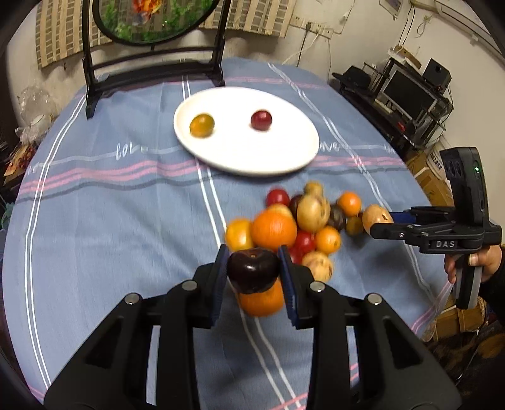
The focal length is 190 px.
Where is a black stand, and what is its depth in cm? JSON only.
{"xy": [211, 70], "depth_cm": 42.9}
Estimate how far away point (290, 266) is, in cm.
9.5
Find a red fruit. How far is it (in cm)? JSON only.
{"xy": [277, 195], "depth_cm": 24.5}
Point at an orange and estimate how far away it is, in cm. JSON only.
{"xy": [272, 229], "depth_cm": 17.2}
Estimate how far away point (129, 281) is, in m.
0.165
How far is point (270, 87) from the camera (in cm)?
46.7
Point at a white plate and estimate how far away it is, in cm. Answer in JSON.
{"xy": [235, 148], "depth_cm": 30.4}
